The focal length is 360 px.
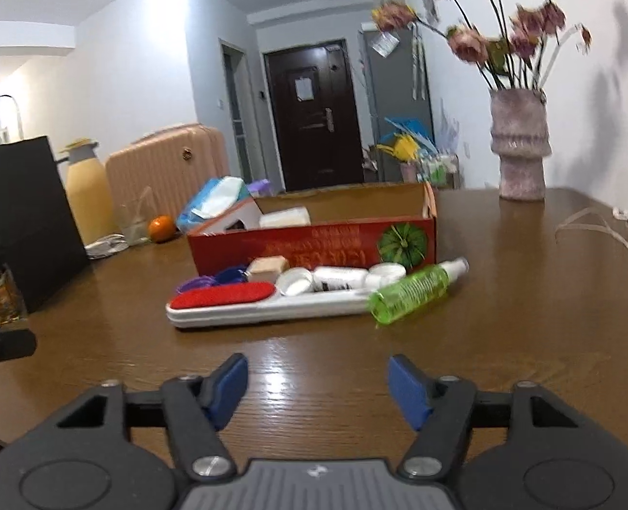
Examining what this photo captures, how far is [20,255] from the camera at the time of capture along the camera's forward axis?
0.50m

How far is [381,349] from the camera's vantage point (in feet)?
0.96

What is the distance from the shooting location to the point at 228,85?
3.64m

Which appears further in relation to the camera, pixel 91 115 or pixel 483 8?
pixel 91 115

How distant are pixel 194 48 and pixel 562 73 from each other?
3.06 m

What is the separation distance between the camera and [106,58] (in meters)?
2.68

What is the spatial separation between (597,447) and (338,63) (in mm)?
5165

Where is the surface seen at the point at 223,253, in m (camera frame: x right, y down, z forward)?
(-0.120, -0.003, 0.471)

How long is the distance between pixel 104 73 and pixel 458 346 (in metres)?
3.77

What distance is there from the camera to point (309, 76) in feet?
15.02

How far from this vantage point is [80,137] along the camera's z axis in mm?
2990

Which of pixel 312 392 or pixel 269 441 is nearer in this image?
pixel 269 441

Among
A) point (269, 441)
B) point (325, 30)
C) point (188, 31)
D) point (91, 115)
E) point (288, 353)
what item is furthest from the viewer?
point (325, 30)

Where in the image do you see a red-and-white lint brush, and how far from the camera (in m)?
(250, 302), 0.359 m

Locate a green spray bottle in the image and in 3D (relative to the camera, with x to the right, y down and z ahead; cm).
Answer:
[415,290], at (9.6, 3.3, 33.2)

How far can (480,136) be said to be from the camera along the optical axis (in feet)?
5.29

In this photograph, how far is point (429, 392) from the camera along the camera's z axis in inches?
3.52

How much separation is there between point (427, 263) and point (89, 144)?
949 millimetres

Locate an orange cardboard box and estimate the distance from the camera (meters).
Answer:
[318, 244], 0.432 meters

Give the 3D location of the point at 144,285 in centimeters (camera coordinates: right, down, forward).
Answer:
(-27.1, 4.5, 53.1)
